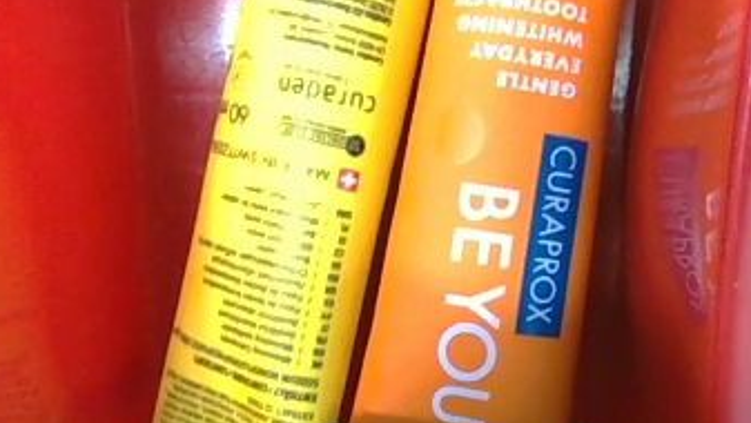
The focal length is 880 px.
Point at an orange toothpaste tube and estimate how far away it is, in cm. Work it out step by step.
Location: (466, 377)
Edge pixels: (395, 214), (588, 233)
Span in the image = √((588 - 395)² + (233 - 214)²) = 194 px
True span ≈ 3.1 cm
Distance from the camera = focal length · true span / span in the image = 880 · 3.1 / 194 = 14.1 cm
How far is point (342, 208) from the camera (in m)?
0.141
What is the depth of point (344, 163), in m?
0.140
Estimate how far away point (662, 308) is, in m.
0.132
